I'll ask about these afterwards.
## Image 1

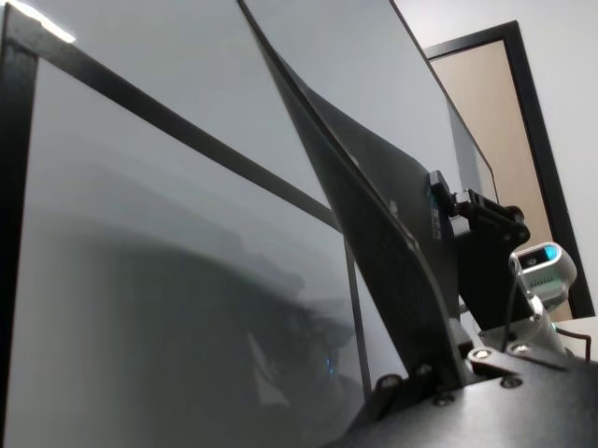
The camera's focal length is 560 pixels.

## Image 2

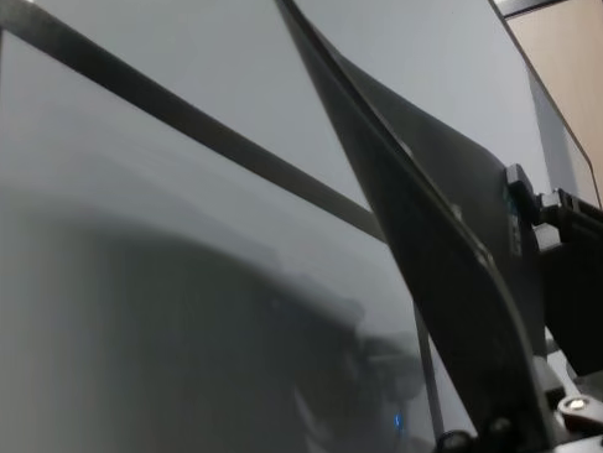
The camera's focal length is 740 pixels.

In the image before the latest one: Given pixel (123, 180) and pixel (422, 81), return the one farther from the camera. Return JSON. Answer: {"value": "pixel (422, 81)"}
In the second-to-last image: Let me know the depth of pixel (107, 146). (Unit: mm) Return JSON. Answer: {"value_mm": 246}
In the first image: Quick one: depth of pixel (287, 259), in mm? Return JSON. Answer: {"value_mm": 368}
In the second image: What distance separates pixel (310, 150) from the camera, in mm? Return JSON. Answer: {"value_mm": 379}
